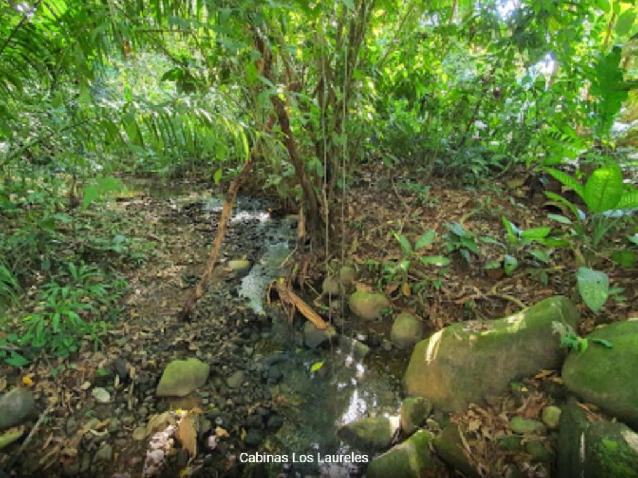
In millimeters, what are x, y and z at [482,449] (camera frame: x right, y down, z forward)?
(741, 956, 1659)

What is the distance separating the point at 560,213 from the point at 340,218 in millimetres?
1937

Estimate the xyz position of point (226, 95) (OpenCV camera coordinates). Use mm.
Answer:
(-546, -847, 2089)

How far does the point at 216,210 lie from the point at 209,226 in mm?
578

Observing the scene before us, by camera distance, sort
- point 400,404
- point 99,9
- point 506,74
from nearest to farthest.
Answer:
point 99,9 → point 400,404 → point 506,74

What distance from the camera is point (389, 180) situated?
3.96 m

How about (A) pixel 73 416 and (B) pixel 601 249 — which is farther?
(B) pixel 601 249

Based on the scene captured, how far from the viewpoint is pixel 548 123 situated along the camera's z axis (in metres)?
3.26

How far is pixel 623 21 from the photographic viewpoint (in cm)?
274

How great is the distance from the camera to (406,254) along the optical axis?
9.40 ft

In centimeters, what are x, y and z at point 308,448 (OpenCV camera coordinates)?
(-6, 111, 190)

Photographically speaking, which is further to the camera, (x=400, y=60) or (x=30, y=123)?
(x=400, y=60)

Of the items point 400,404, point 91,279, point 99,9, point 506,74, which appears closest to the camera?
point 99,9

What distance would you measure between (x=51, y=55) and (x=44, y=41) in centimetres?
16

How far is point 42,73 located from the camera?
2.04m

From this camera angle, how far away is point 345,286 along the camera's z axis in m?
2.97

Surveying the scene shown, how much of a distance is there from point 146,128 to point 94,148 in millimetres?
357

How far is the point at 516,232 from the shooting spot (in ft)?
8.49

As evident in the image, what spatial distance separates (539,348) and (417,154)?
101 inches

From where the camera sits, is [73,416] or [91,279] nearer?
[73,416]

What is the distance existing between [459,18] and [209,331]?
382cm

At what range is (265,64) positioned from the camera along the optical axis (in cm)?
212

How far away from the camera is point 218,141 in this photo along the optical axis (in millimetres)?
1874
